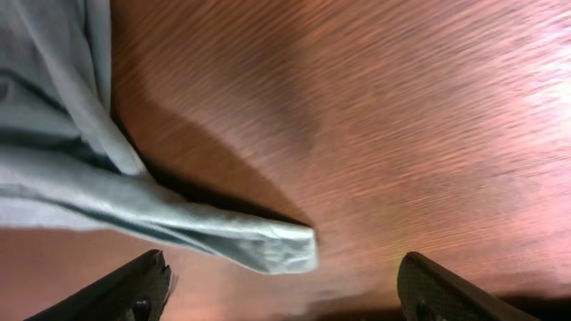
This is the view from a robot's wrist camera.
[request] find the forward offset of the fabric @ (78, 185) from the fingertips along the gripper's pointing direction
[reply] 3 in
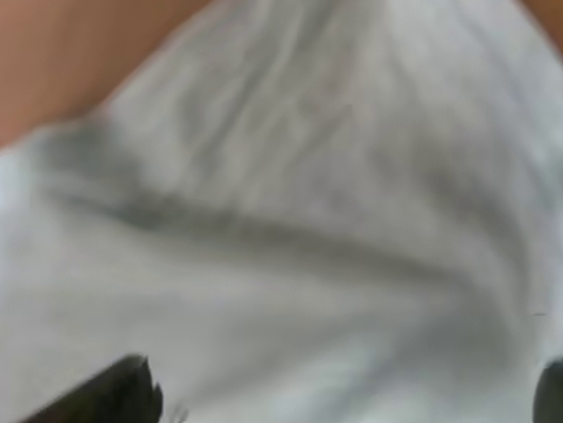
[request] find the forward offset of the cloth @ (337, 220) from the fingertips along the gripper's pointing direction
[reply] 3 in
